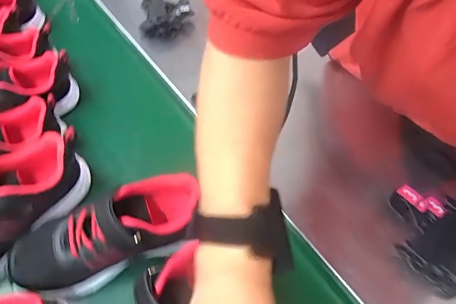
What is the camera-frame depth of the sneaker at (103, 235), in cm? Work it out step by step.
Opposite edges: (12, 282), (199, 189)
Physical size across the view ~ 21.8 cm
Size in pixels = sqrt((199 - 12)**2 + (282 - 189)**2) = 209 px
Focal length ~ 360 px
Distance = focal length * physical size / size in pixels = 360 * 21.8 / 209 = 37.6 cm
